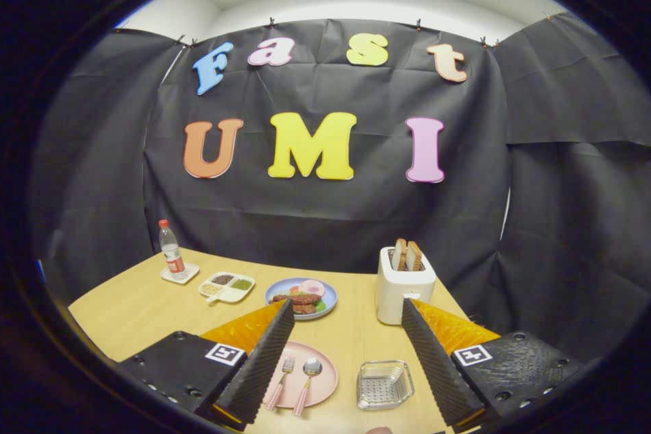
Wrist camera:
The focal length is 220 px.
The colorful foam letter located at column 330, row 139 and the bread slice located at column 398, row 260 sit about 57.9 cm from each other.
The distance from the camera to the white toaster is 44.2 cm.
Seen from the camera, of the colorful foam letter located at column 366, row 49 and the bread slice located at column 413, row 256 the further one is the colorful foam letter.
